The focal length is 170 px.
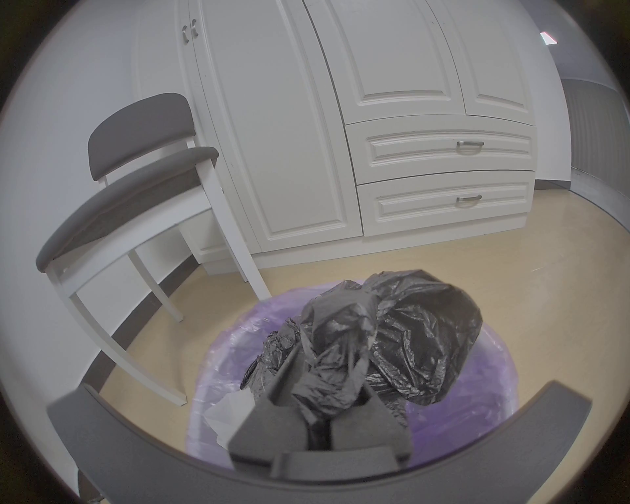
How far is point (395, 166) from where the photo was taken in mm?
447

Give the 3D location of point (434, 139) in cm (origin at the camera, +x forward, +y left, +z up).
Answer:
(38.0, -35.5, 33.3)

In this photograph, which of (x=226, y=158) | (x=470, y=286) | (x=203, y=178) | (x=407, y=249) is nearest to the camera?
(x=203, y=178)

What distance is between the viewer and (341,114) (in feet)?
1.299

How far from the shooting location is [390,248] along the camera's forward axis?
1.997ft

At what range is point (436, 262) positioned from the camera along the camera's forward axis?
488 millimetres

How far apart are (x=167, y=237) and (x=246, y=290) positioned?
2.106ft

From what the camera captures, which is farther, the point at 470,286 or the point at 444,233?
the point at 444,233

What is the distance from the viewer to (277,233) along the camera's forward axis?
2.059 ft

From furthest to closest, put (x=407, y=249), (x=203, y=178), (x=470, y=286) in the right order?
(x=407, y=249) → (x=470, y=286) → (x=203, y=178)

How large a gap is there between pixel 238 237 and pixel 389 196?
458 millimetres

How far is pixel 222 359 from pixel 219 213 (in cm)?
20.6

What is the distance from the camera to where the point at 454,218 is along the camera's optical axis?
491mm

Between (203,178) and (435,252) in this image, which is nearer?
(203,178)

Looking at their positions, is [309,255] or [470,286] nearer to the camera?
[470,286]

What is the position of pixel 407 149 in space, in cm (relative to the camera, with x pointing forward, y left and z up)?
(41.2, -27.0, 30.1)

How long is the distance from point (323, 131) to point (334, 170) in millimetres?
122

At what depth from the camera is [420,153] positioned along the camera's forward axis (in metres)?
0.410

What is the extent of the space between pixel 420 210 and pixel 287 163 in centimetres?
46.2

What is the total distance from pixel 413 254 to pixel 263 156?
1.999ft

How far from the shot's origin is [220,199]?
23.7 cm

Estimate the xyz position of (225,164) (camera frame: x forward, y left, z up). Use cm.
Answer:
(50.6, 31.0, 30.3)

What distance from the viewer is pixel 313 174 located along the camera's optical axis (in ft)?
1.635
